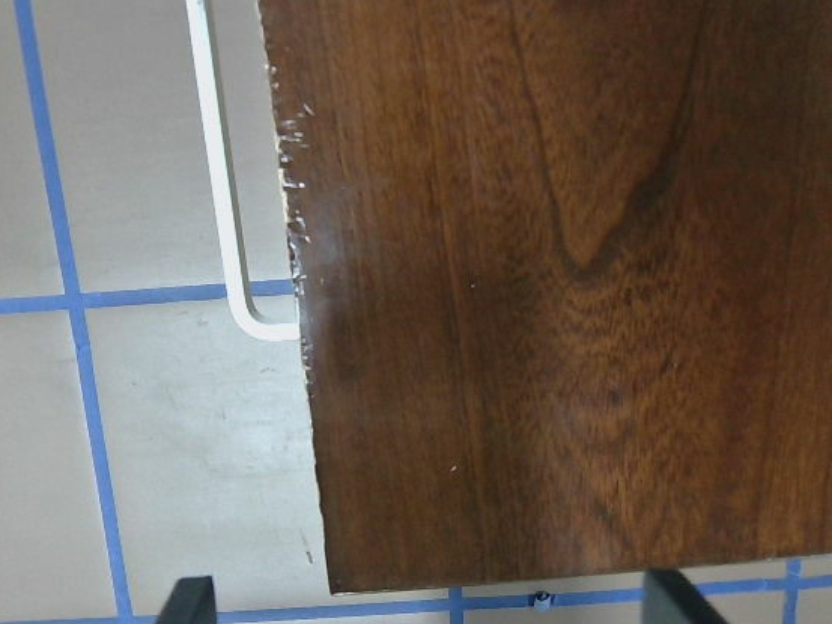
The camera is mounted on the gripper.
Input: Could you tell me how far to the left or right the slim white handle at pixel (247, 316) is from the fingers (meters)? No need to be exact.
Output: 0.07 meters left
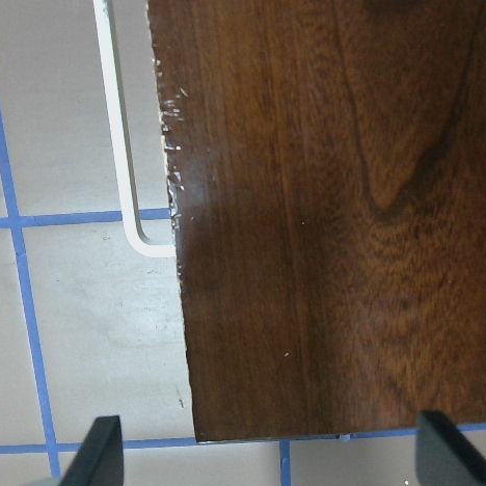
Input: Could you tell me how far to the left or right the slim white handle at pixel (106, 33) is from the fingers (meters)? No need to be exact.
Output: 0.08 meters left
